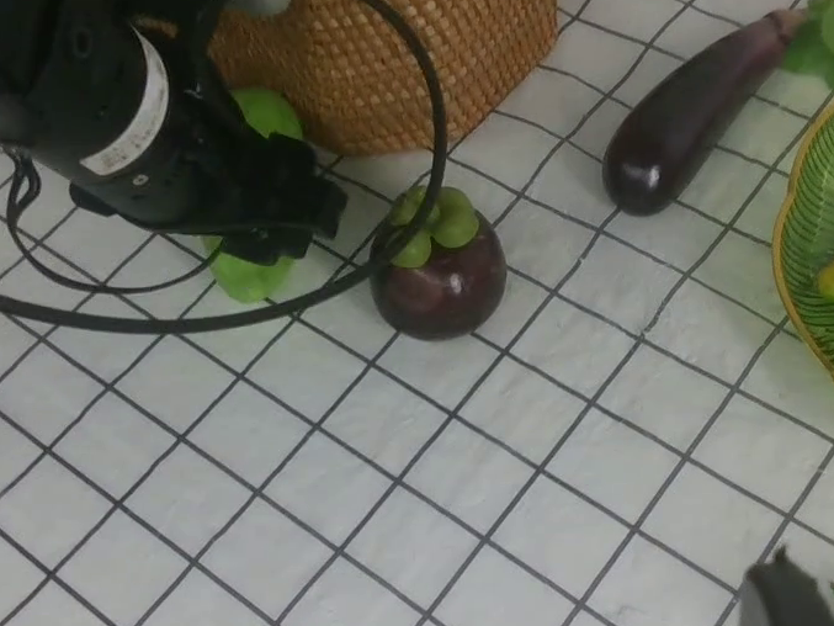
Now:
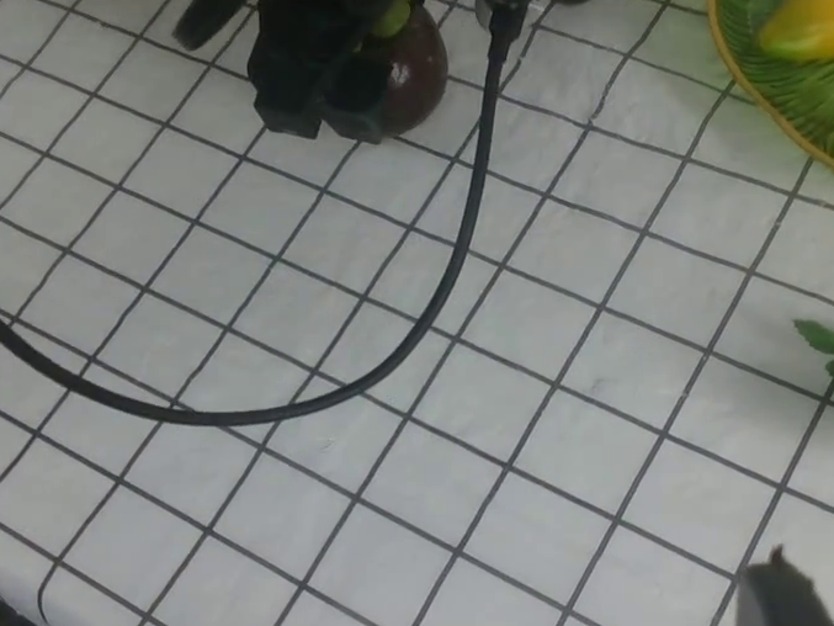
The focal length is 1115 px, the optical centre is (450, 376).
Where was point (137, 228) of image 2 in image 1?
[182, 374]
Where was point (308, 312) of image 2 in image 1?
[340, 488]
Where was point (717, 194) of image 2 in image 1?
[762, 429]
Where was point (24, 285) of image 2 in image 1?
[62, 415]
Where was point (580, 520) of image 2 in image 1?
out of view
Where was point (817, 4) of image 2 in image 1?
out of view
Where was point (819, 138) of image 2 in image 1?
out of view
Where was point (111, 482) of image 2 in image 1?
out of view
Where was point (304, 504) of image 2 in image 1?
out of view
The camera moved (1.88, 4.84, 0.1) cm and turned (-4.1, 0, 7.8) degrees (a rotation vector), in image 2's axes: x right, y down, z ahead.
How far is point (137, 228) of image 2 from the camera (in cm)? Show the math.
Match in image 1: (182, 374)
Lens distortion: small
Corrected for the turn = (182, 374) rotated by (4.1, 0, -7.8) degrees = (178, 331)
Parallax in y = 331 − 228 = 103 px
Pixels from centre = 331 − 376 = -45 px
Depth = (focal length × move down − pixels from centre × move ahead) ÷ parallax = (1115 × 4.84 − (-45) × 0.1) ÷ 103 = (5396.6 − (-4.5)) ÷ 103 = 5401.1 ÷ 103 = 52.4 cm
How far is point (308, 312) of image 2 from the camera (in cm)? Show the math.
Match in image 1: (340, 488)
Lens distortion: small
Corrected for the turn = (340, 488) rotated by (4.1, 0, -7.8) degrees = (351, 422)
Parallax in y = 422 − 312 = 110 px
Pixels from centre = 422 − 376 = 46 px
Depth = (focal length × move down − pixels from centre × move ahead) ÷ parallax = (1115 × 4.84 − 46 × 0.1) ÷ 110 = (5396.6 − 4.6) ÷ 110 = 5392 ÷ 110 = 49.0 cm
